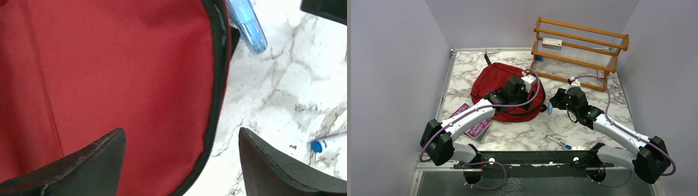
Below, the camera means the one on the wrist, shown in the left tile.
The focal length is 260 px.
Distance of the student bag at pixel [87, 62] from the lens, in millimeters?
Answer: 269 mm.
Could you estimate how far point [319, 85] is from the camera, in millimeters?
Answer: 301 mm.
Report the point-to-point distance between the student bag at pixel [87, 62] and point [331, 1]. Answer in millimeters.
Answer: 219 mm.
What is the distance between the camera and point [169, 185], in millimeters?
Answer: 215 mm.
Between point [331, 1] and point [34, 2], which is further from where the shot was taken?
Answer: Point [34, 2].
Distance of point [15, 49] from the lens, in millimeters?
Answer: 265 mm.
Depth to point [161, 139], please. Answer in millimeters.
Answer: 239 mm.
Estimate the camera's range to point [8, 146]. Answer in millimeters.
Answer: 243 mm.
